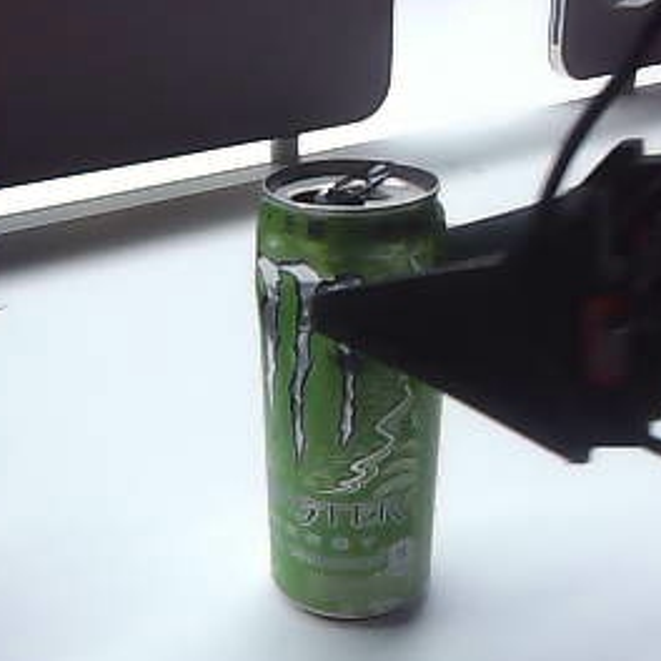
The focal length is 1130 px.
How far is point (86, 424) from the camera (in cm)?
51.8
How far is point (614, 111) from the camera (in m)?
1.043
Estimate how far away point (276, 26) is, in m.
0.833
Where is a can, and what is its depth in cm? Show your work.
Pixel: (351, 426)
Endpoints: (338, 617), (353, 161)
Span in pixels = √((353 - 338)² + (617 - 161)²) = 456 px
Real span ≈ 15.1 cm
Depth = focal length · real span / span in pixels = 1130 · 15.1 / 456 = 37.4 cm
